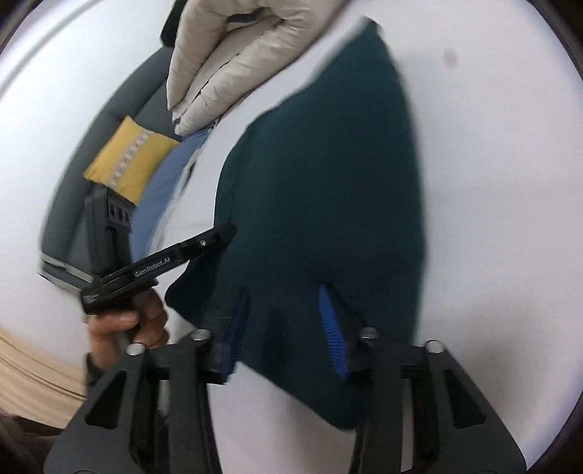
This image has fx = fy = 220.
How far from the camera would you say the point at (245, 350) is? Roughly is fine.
15 centimeters
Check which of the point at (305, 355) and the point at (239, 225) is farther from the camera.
The point at (239, 225)
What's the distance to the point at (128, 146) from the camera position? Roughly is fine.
91 centimeters
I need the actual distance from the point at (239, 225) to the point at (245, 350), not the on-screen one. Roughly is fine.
11 centimeters
